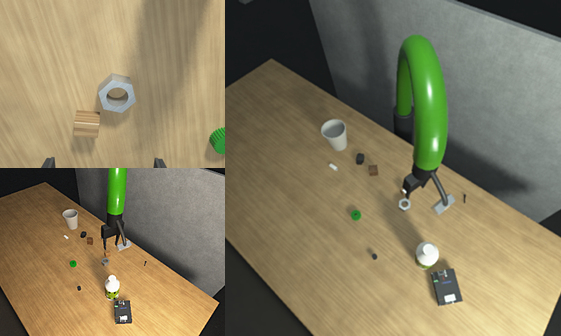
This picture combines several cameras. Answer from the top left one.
The nut seen at (119, 101) is located 13.8 cm from the end effector's fingertips.
Counting only the direction the gripper points, the gear seen at (224, 140) is ahead of the jaw tips by 13.7 cm.
Lining my fingers up with the gear seen at (224, 140) takes a sideways move of 15.6 cm to the right.
The side of the gripper that the block seen at (86, 124) is on is the left.
Projected onto the approach axis, the distance from the fingertips to the block seen at (86, 124) comes to 12.0 cm.
